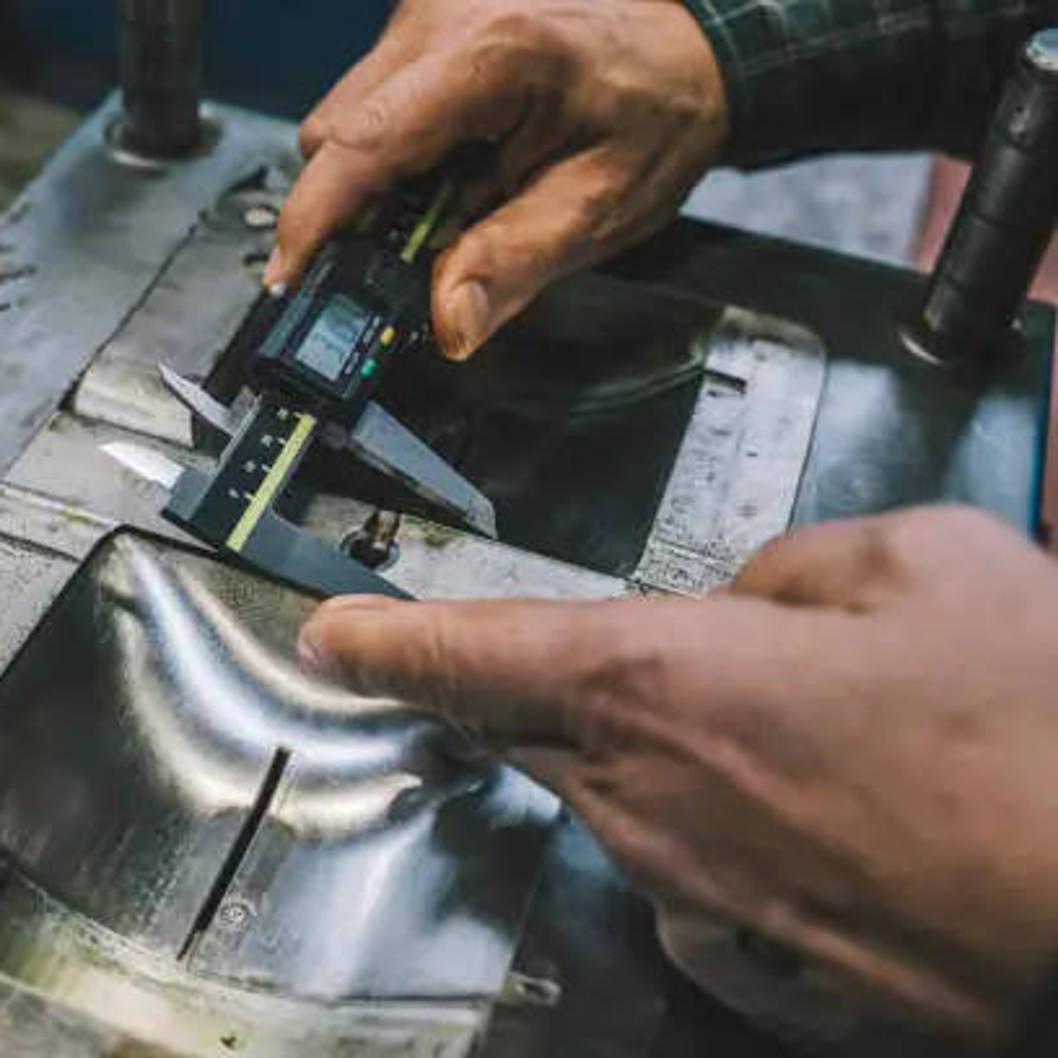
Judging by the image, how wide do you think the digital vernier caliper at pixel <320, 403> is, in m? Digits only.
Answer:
0.092
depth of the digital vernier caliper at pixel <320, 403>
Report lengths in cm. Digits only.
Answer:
60.1
